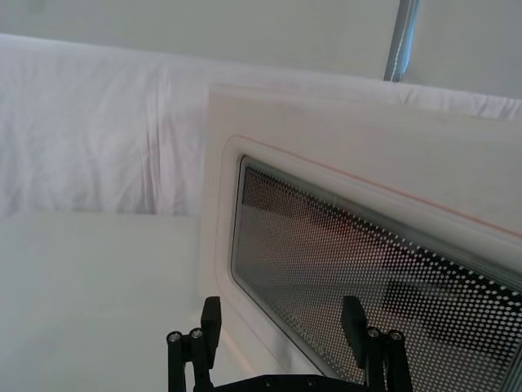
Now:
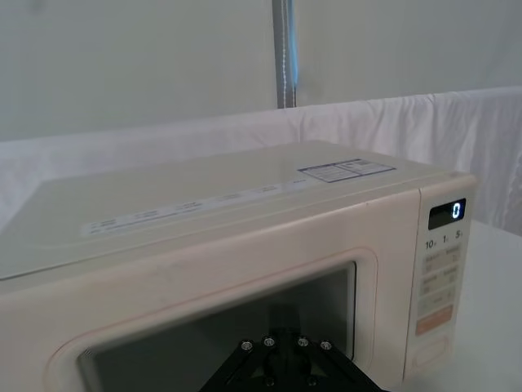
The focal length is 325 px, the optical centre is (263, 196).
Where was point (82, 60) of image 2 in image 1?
[235, 17]
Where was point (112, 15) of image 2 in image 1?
out of view
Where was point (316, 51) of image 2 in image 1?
[429, 48]
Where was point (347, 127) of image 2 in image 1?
[447, 112]
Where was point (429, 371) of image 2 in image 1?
hidden
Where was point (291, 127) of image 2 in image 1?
[397, 98]
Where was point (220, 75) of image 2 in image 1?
[339, 52]
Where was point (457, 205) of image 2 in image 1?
out of view
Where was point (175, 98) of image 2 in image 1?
[297, 63]
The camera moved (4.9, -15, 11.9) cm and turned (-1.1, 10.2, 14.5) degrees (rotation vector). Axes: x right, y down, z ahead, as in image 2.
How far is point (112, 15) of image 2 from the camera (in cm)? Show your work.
In image 1: out of view, so can't triangulate
Estimated depth ≈ 68.5 cm
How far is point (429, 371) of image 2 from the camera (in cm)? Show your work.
In image 1: hidden, so can't triangulate
Estimated depth ≈ 38.7 cm
